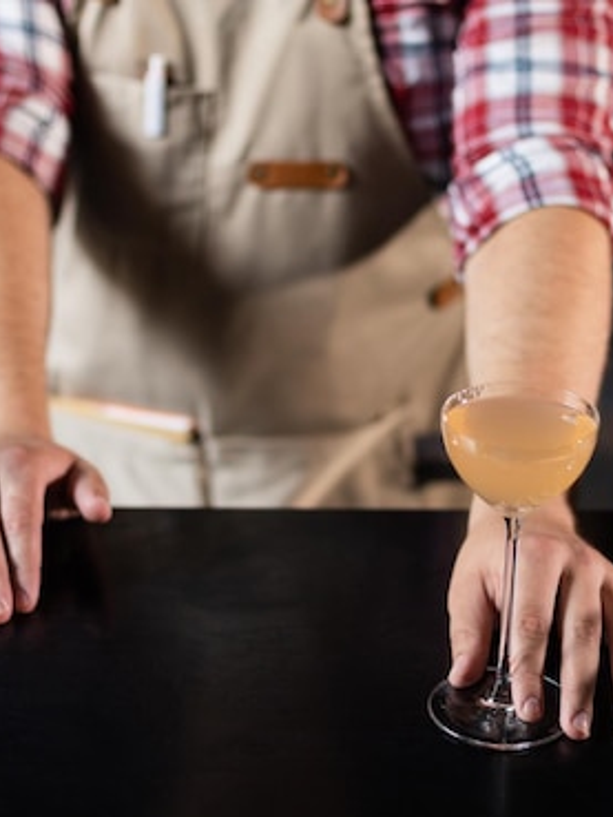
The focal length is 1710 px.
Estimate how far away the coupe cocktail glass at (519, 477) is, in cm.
123.6
